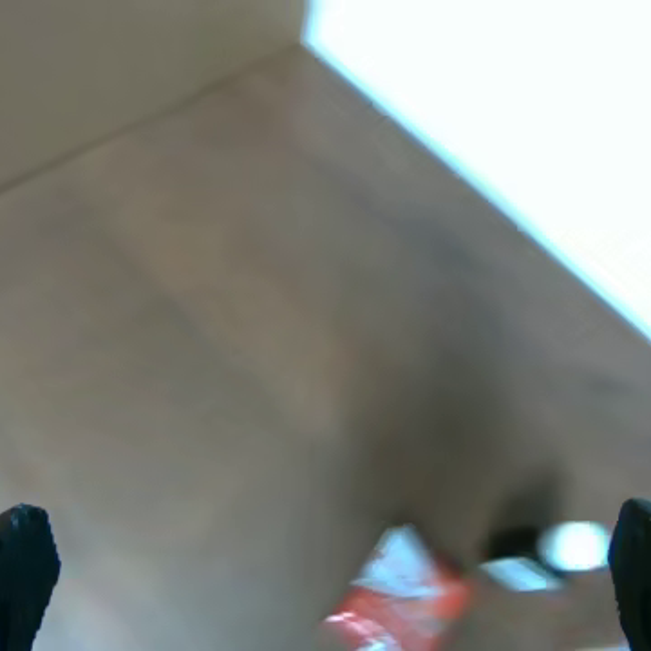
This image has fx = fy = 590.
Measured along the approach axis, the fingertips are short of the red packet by 224 mm.
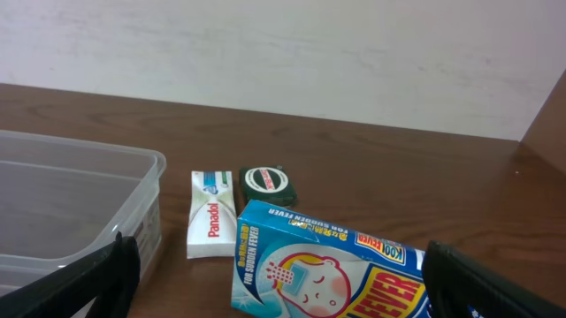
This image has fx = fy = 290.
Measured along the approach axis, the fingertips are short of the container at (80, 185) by 179 mm.
